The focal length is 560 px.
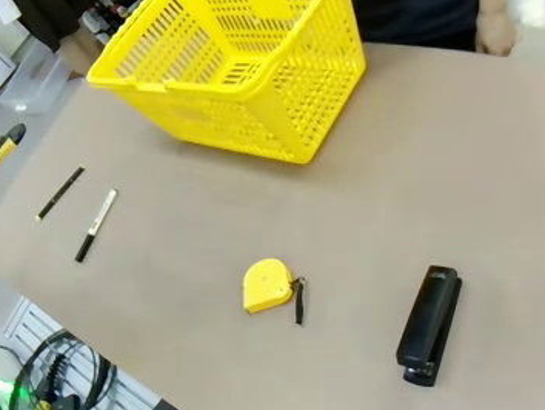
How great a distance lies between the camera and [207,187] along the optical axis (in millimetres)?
821

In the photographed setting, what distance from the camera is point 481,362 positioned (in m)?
0.504

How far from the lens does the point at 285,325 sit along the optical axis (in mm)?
630

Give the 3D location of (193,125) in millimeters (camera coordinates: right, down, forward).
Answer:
(-115, -116, 796)

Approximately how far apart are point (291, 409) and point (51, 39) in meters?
2.194

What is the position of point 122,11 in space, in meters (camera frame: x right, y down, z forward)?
(-0.888, -1.155, 3.094)

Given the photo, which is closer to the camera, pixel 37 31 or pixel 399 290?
pixel 399 290

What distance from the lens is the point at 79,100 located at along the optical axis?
118.7cm

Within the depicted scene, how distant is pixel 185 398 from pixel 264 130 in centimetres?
34.1

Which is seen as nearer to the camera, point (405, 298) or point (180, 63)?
point (405, 298)

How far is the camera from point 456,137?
664 mm

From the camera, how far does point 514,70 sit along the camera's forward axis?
680 millimetres

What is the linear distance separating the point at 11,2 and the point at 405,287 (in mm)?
2192

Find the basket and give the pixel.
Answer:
(245,56)

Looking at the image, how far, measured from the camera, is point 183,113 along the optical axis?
0.759 metres

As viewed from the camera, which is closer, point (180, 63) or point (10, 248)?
point (180, 63)

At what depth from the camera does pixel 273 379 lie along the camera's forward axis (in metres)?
0.600

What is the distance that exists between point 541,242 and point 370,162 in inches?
9.68
